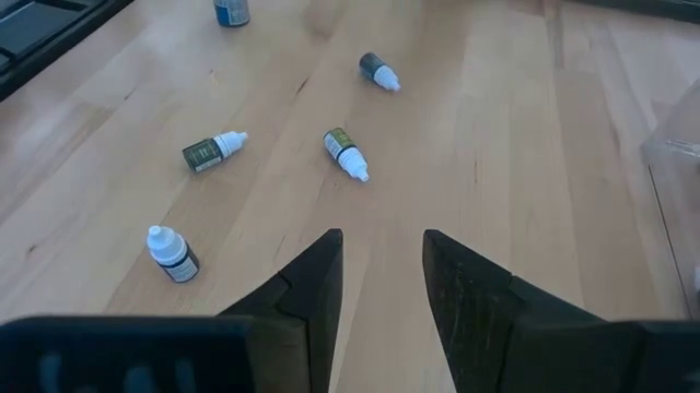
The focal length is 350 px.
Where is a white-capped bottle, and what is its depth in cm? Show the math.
Location: (173, 255)
Edges: (157, 263), (185, 241)
Apparent span = sqrt((185 - 157)^2 + (263 - 241)^2) = 36 px
Real span ≈ 1.8 cm
Depth = focal length * real span / apparent span = 350 * 1.8 / 36 = 17.5 cm
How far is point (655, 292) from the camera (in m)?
0.23
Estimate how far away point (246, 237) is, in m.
0.23
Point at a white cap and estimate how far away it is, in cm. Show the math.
Location: (230, 140)
Edges: (220, 147), (247, 133)
Apparent span = sqrt((247 - 220)^2 + (147 - 133)^2) = 30 px
Real span ≈ 2.3 cm
Depth = focal length * real span / apparent span = 350 * 2.3 / 30 = 26.8 cm
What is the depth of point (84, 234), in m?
0.23
